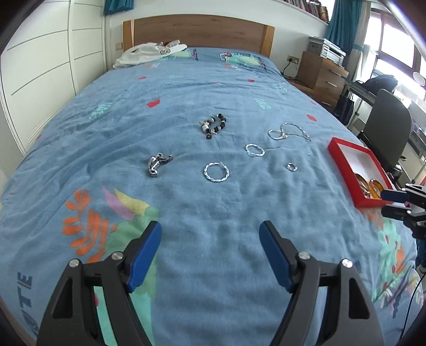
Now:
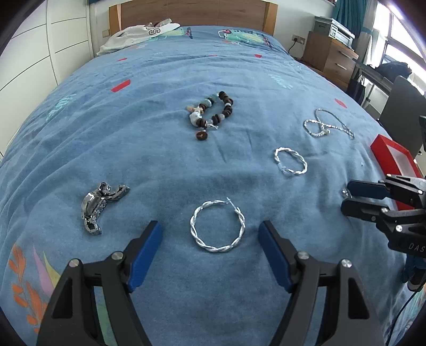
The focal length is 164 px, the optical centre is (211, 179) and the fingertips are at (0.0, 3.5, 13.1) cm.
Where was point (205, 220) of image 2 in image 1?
[211, 170]
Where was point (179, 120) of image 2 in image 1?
[196, 128]
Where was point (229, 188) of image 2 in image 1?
[221, 158]
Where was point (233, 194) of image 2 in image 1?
[223, 161]
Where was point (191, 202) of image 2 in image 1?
[204, 162]
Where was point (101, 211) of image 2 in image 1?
[158, 166]
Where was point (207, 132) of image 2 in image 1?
[211, 135]
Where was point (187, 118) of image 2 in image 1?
[200, 128]
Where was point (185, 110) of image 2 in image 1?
[199, 123]
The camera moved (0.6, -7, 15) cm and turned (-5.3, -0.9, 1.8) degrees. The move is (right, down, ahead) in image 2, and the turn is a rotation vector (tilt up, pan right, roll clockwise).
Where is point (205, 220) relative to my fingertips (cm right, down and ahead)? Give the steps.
In image 1: (211, 170)
Lens distortion: small
Corrected for the turn = (211, 170) rotated by (5.3, 0.9, -1.8) degrees = (213, 155)
Parallax in y = 155 - 220 = -65 px
Pixels from centre = 155 - 179 = -24 px
Depth = (focal length * move down - pixels from centre * move ahead) / parallax = (164 * (-7) - (-24) * 15) / (-65) = (-1148 - (-360)) / (-65) = -788 / (-65) = 12.1 cm
Right of the camera ≈ -0.4 cm
Down from the camera ≈ 3.2 cm
Offset = (right, down, depth) - fingertips = (-0.4, 3.2, 12.1) - (0.0, 3.5, 13.1) = (-0.4, -0.3, -1.0) cm
Is that point where the fingertips would close? yes
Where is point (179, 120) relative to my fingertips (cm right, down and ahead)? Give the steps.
In image 1: (196, 128)
Lens distortion: too large to triangulate
Depth by eye ≈ 17.5 cm
Right of the camera ≈ -3.6 cm
Down from the camera ≈ -6.6 cm
Offset = (right, down, depth) - fingertips = (-3.6, -6.6, 17.5) - (0.0, 3.5, 13.1) = (-3.6, -10.1, 4.4) cm
Is that point where the fingertips would close? no
